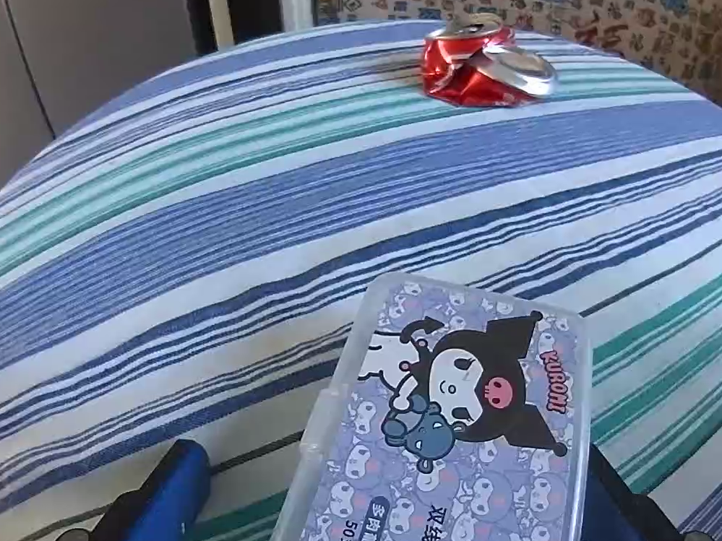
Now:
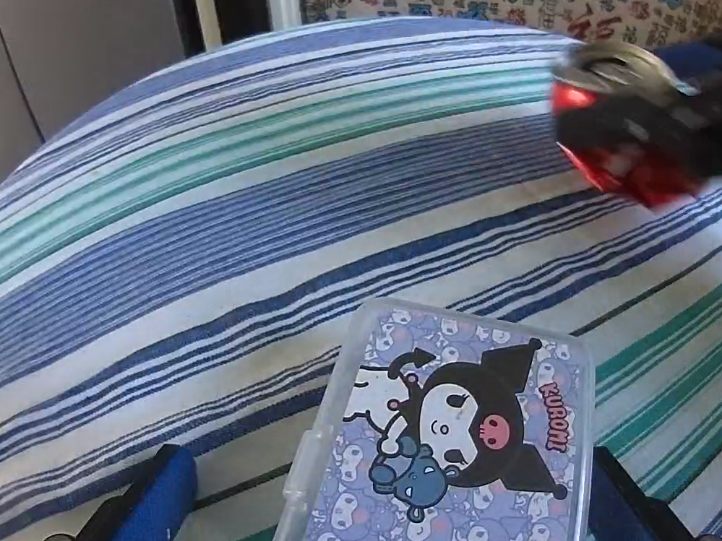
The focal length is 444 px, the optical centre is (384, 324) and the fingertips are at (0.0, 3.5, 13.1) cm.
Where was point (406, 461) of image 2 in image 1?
[417, 416]
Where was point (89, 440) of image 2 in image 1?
[106, 410]
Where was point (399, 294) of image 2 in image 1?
[409, 273]
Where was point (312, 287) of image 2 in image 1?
[326, 269]
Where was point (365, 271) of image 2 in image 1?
[377, 256]
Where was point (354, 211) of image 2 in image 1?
[366, 201]
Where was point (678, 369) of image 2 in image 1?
[673, 354]
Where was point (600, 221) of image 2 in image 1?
[601, 215]
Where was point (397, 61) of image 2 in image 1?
[408, 62]
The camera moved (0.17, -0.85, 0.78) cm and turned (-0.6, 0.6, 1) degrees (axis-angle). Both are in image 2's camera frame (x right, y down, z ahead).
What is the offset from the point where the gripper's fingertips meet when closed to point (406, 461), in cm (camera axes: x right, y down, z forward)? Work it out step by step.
In image 1: (417, 416)
Lens distortion: small
Without the rotation = (417, 416) rotated by (0.6, -0.6, -1) degrees = (414, 411)
Disparity in y = 411 − 461 = -50 px
Pixels from centre = 411 − 324 = 87 px
Depth = (focal length × move down − pixels from centre × move ahead) / disparity = (444 × (-0.85) − 87 × 0.78) / (-50) = (-377.4 − 67.86) / (-50) = -445.26 / (-50) = 8.9 cm
Right of the camera = (x − centre x) × depth / focal length = (406 − 384) × 8.9 / 444 = 0.4 cm
Down from the camera = (y − centre y) × depth / focal length = (461 − 324) × 8.9 / 444 = 2.7 cm
Offset = (right, down, depth) − fingertips = (0.4, 2.7, 8.9) − (0.0, 3.5, 13.1) = (0.4, -0.8, -4.2) cm
Between the fingers? maybe
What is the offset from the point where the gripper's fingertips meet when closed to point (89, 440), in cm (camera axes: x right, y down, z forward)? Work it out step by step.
In image 1: (106, 410)
Lens distortion: too large to triangulate
Estimated depth ≈ 11.7 cm
Right of the camera ≈ -9.5 cm
Down from the camera ≈ 3.8 cm
Offset = (right, down, depth) − fingertips = (-9.5, 3.8, 11.7) − (0.0, 3.5, 13.1) = (-9.5, 0.3, -1.4) cm
Between the fingers? no
